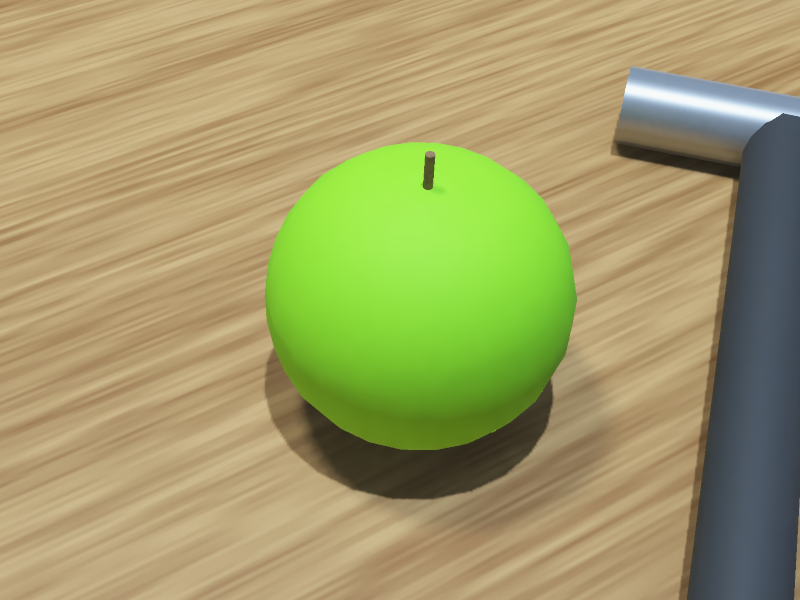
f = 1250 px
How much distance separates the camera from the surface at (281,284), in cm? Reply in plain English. The surface at (281,284) sits 31.2 cm from the camera.
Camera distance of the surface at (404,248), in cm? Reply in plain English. The depth of the surface at (404,248) is 29.6 cm.
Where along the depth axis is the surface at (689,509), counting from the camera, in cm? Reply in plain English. The surface at (689,509) has a depth from the camera of 33.4 cm.
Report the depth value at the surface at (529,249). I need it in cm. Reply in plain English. From the lens, the surface at (529,249) is about 30.5 cm away.
